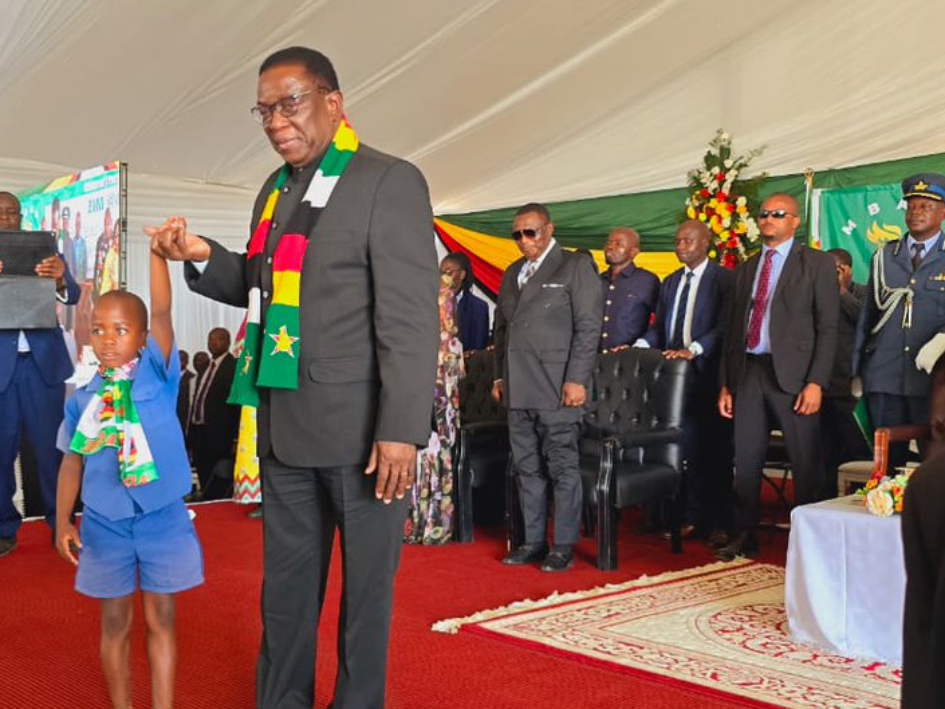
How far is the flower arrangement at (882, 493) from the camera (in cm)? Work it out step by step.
Edges: (860, 493), (904, 493)
Physical size ≈ 14.7 cm
Size in pixels = 904 - 860 = 44 px
Focal length ≈ 1140 px
Depth = focal length × physical size / size in pixels = 1140 × 14.7 / 44 = 380.9 cm
